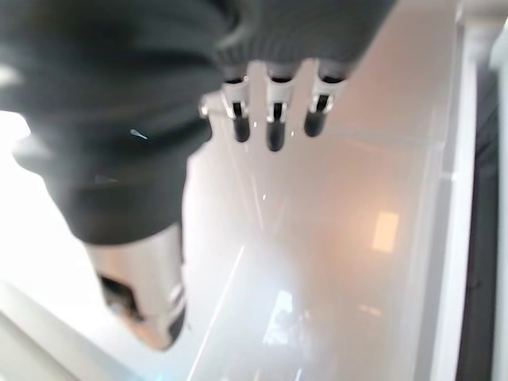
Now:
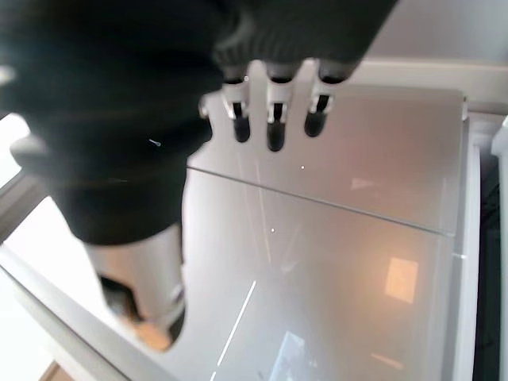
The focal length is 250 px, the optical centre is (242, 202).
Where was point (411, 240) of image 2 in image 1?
[396, 164]
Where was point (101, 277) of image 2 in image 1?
on the gripper
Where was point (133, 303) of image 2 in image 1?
on the gripper
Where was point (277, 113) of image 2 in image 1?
on the gripper
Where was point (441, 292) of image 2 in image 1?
[428, 217]
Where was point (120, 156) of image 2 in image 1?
on the gripper
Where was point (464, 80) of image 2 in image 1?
out of view
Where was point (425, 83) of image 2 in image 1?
out of view
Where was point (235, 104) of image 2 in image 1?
on the gripper
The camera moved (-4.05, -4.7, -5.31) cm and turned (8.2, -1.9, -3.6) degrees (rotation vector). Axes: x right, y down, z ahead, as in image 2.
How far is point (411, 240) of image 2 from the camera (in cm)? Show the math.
Match in image 1: (396, 164)
Lens distortion: small
Without the rotation = (396, 164) rotated by (-8.2, 1.9, 3.6) degrees = (407, 210)
Disparity in y = 210 - 240 = -30 px
Pixels from centre = 210 - 202 = 8 px
Depth = (focal length * move down - pixels from centre * move ahead) / disparity = (250 * (-4.7) - 8 * (-5.31)) / (-30) = (-1175 - (-42.48)) / (-30) = -1132.52 / (-30) = 37.8 cm
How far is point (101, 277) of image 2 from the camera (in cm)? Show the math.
Match in image 1: it moves with the camera, so can't triangulate
Depth by eye: about 7.3 cm
